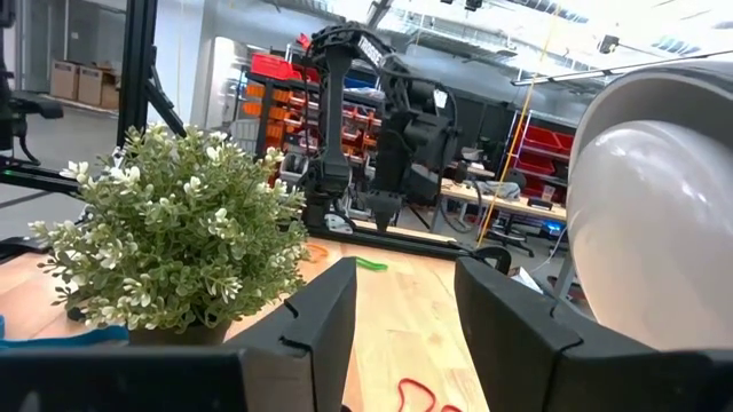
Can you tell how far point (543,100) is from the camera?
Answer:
about 474.6 centimetres
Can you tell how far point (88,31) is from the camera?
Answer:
about 447.0 centimetres
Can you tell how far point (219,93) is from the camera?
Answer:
about 448.3 centimetres
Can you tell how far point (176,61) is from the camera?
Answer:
about 431.3 centimetres
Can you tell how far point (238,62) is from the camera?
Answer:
about 444.1 centimetres
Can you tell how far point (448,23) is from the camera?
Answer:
about 439.0 centimetres
